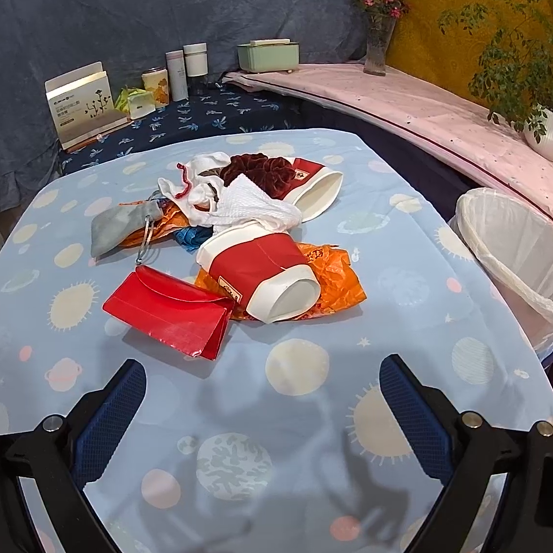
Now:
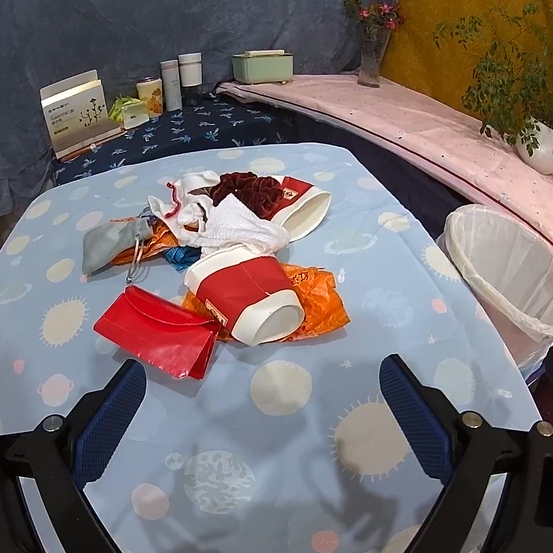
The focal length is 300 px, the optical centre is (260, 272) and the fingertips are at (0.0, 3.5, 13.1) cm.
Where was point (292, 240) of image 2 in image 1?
[304, 220]
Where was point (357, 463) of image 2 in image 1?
[377, 445]
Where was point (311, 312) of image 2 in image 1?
[326, 289]
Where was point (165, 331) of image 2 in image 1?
[178, 309]
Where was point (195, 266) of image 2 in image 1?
[208, 243]
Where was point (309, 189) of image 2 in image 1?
[320, 170]
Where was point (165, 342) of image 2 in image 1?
[178, 320]
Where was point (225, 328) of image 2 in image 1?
[239, 305]
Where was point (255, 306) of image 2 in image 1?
[270, 280]
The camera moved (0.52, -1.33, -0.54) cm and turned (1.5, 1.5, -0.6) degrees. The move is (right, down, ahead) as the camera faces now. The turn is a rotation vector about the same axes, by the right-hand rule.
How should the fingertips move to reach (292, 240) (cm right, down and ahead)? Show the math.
Same point in image 1: (304, 220)
Lens distortion: too large to triangulate
Depth by eye ~ 35.1 cm
Right of the camera = (x - centre x) * depth / focal length = (292 - 260) * 35.1 / 300 = 3.7 cm
Down from the camera = (y - centre y) * depth / focal length = (240 - 272) * 35.1 / 300 = -3.7 cm
From the fingertips = (right, down, depth) - fingertips = (3.7, -3.7, 35.1) - (0.0, 3.5, 13.1) = (3.7, -7.2, 22.0) cm
Between the fingers? no
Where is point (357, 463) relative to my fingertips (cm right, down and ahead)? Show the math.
Same point in image 1: (377, 445)
Lens distortion: too large to triangulate
Depth by eye ~ 18.0 cm
Right of the camera ~ 7.2 cm
Down from the camera ~ 14.2 cm
From the fingertips = (right, down, depth) - fingertips = (7.2, 14.2, 18.0) - (0.0, 3.5, 13.1) = (7.2, 10.7, 4.9) cm
Between the fingers? no
